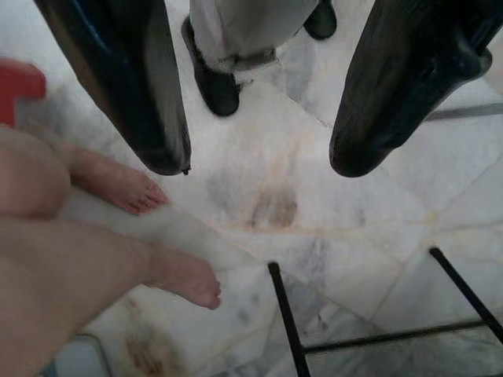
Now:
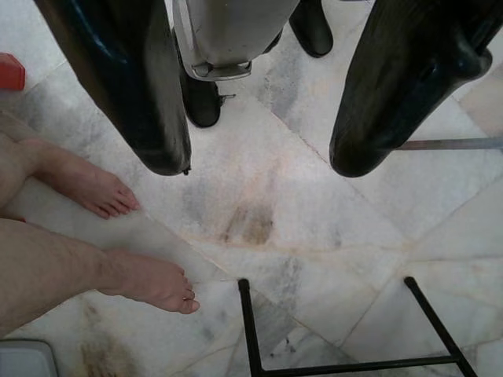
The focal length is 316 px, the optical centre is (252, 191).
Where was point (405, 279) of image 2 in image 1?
[431, 249]
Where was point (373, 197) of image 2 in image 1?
[394, 171]
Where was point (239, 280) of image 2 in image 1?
[269, 264]
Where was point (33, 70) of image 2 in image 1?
[53, 76]
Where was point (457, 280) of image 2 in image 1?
[481, 247]
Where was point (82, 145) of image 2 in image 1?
[107, 145]
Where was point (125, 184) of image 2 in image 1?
[152, 179]
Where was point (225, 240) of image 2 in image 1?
[252, 226]
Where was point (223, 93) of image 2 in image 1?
[240, 82]
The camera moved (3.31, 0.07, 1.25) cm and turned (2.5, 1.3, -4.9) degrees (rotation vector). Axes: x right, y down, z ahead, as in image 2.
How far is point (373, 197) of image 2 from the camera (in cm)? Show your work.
Match in image 1: (394, 171)
Lens distortion: small
Without the rotation = (394, 171) rotated by (-2.5, -1.3, 4.9) degrees = (386, 197)
Disparity in x = 386 − 373 = 13 px
Pixels from centre = 386 − 252 = 134 px
Depth = (focal length × move right − pixels from centre × move ahead) / disparity = (316 × 3.31 − 134 × 1.25) / 13 = (1045.96 − 167.5) / 13 = 878.46 / 13 = 67.6 cm
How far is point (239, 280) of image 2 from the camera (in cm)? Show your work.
Match in image 1: (269, 264)
Lens distortion: small
Without the rotation = (269, 264) rotated by (-2.5, -1.3, 4.9) degrees = (255, 280)
Disparity in x = 255 − 239 = 16 px
Pixels from centre = 255 − 252 = 3 px
Depth = (focal length × move right − pixels from centre × move ahead) / disparity = (316 × 3.31 − 3 × 1.25) / 16 = (1045.96 − 3.75) / 16 = 1042.21 / 16 = 65.1 cm
